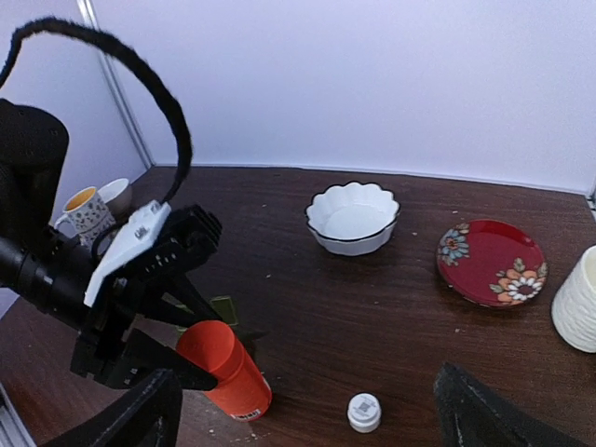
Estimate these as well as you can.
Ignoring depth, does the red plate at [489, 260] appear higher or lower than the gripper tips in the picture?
Higher

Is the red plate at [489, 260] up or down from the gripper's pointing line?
Down

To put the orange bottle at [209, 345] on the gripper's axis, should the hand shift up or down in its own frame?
Down

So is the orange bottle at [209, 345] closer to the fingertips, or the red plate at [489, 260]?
The orange bottle

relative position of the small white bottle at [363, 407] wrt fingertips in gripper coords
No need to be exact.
Right: 2 inches, down: 6 inches and forward: 4 inches

